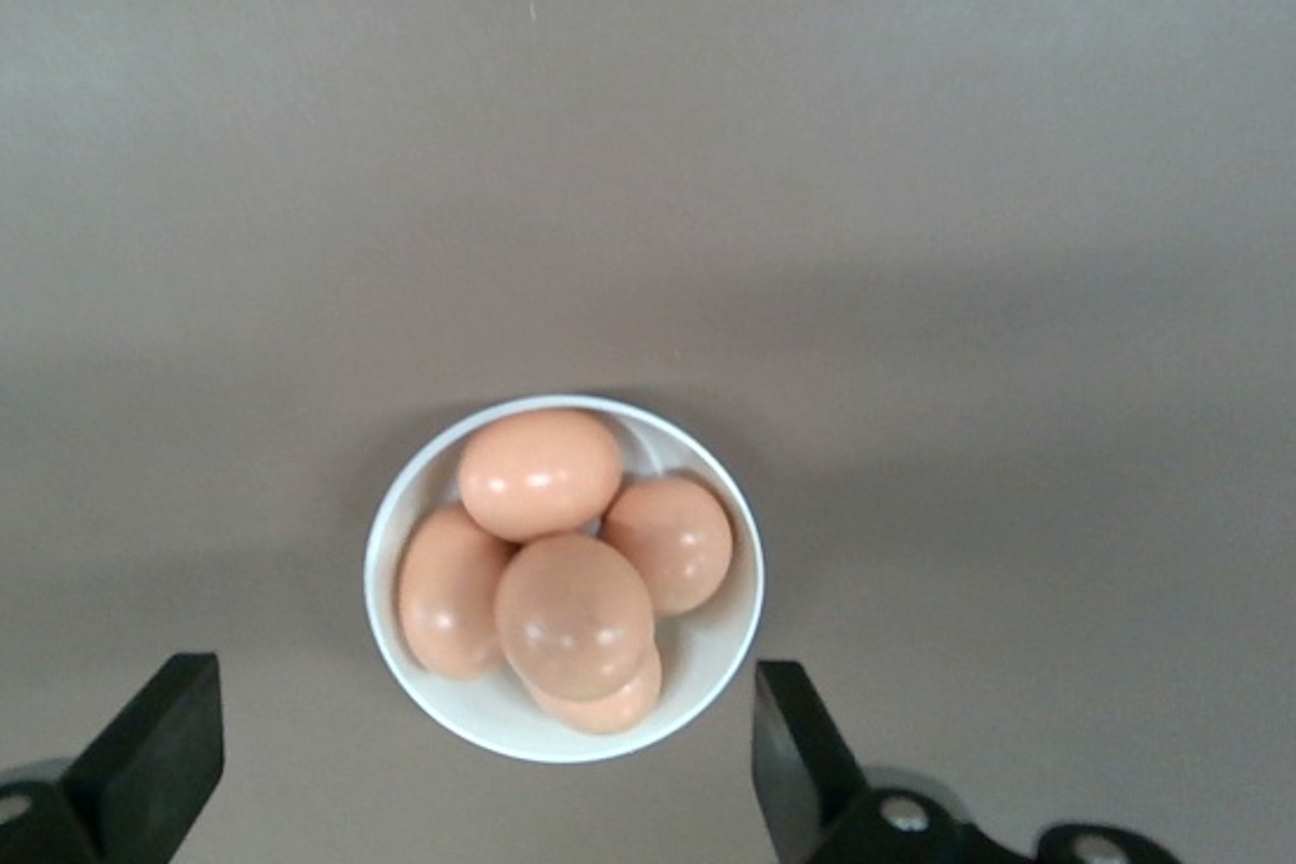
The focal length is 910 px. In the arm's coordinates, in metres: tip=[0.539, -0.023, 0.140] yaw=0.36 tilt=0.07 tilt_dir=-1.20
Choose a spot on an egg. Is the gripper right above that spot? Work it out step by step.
Egg: pixel (541, 473)
Going straight down, the gripper lands at: (513, 491)
Error right in the picture ≈ 0.007 m
Error up in the picture ≈ 0.006 m
Picture right, in the arm's axes = (cos(yaw), sin(yaw)) = (cos(0.36), sin(0.36)) = (0.936, 0.352)
Picture up, in the arm's axes = (-sin(yaw), cos(yaw)) = (-0.352, 0.936)
Move = error right * picture right + error up * picture up = 0.007 * (0.936, 0.352) + 0.006 * (-0.352, 0.936) = (0.004, 0.008) m
Target = tip + move = (0.539, -0.023) + (0.004, 0.008) = (0.543, -0.015) m
Distance to move = sqrt(0.004^2 + 0.008^2) = 0.009 m
Lined up (within 0.02 m)? 0.009 < 0.02, so yes
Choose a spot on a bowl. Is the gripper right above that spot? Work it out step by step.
Bowl: pixel (489, 710)
Going straight down, the gripper lands at: (513, 491)
Error right in the picture ≈ -0.010 m
Error up in the picture ≈ -0.075 m
Picture right, in the arm's axes = (cos(yaw), sin(yaw)) = (cos(0.36), sin(0.36)) = (0.936, 0.352)
Picture up, in the arm's axes = (-sin(yaw), cos(yaw)) = (-0.352, 0.936)
Move = error right * picture right + error up * picture up = -0.010 * (0.936, 0.352) + (-0.075) * (-0.352, 0.936) = (0.017, -0.074) m
Target = tip + move = (0.539, -0.023) + (0.017, -0.074) = (0.556, -0.097) m
Distance to move = sqrt(0.017^2 + (-0.074)^2) = 0.076 m
Lined up (within 0.02 m)? 0.076 >= 0.02, so no
